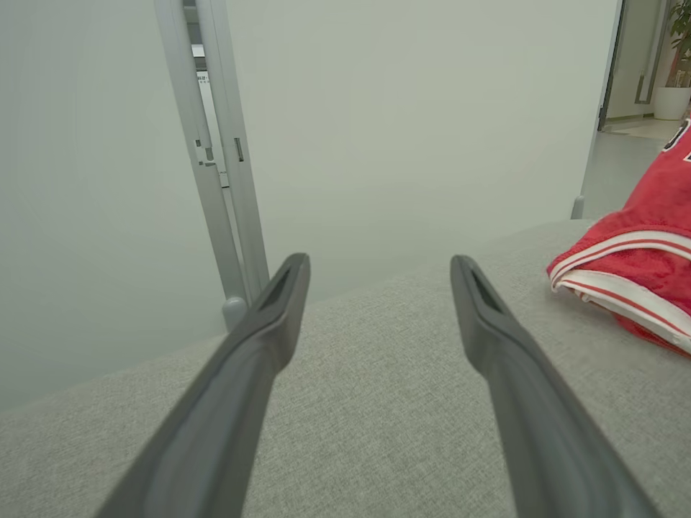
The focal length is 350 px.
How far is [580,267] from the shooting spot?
300 mm

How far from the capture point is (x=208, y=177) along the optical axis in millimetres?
531

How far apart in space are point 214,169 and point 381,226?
0.326 metres

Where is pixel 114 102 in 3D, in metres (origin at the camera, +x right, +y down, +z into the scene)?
(-0.293, -0.199, 0.447)

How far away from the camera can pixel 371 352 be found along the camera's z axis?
0.903ft

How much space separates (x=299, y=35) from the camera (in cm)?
50.2

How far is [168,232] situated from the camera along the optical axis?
0.536 metres

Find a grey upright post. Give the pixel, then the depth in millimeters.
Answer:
[231, 120], 509 millimeters

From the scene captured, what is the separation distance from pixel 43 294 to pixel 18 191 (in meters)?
0.143

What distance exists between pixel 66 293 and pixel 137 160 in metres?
0.213

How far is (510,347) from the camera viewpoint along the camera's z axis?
0.248 ft

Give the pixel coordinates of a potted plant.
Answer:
[689,44]

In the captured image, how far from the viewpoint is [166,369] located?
0.950ft

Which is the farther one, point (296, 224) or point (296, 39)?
point (296, 224)

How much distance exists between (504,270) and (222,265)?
0.436 meters

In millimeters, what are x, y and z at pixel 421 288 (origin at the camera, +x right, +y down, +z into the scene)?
(81, 31, 366)

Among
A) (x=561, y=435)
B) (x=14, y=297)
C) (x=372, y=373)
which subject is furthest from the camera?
(x=14, y=297)

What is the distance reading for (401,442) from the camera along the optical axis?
0.202 m

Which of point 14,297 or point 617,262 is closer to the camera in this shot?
point 617,262
